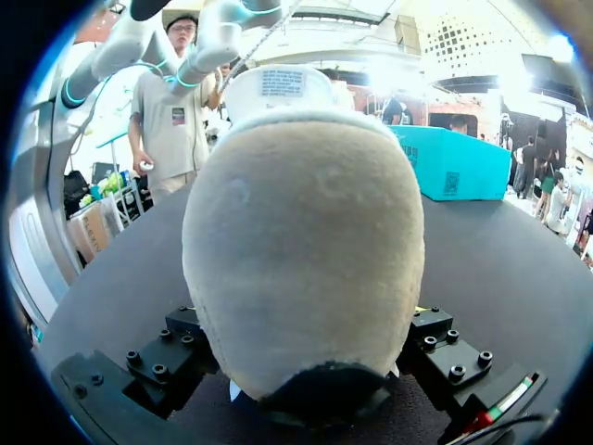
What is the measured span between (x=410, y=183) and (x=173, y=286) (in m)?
0.205

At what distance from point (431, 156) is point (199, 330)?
1.365ft

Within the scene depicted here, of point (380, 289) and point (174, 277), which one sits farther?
point (174, 277)

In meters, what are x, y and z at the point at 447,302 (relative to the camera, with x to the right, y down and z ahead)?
(0.114, 0.062, 0.123)

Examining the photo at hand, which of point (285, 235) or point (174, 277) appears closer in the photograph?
point (285, 235)

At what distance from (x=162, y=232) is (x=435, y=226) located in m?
0.422

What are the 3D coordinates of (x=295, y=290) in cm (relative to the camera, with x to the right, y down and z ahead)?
(-0.3, 1.4, 4.2)

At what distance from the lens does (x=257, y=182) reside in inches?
1.62

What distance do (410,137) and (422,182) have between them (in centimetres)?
10.8

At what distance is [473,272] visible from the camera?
14.7 cm

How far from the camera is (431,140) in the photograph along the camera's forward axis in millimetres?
296

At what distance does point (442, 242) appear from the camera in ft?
0.657

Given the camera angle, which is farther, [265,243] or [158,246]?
[158,246]

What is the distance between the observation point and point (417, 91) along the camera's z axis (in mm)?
3692

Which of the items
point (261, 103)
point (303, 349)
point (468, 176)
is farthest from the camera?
point (468, 176)

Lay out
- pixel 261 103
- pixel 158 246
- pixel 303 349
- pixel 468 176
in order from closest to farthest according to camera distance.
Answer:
pixel 303 349 → pixel 261 103 → pixel 158 246 → pixel 468 176

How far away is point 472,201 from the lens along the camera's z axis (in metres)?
0.319

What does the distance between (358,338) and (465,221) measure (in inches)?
12.55

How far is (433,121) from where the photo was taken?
379.4 cm

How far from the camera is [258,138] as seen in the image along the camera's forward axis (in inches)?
1.65

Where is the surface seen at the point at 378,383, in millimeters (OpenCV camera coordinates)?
(20, 45, 40)

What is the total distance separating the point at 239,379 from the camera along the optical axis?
0.147ft

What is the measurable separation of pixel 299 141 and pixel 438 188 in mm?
370
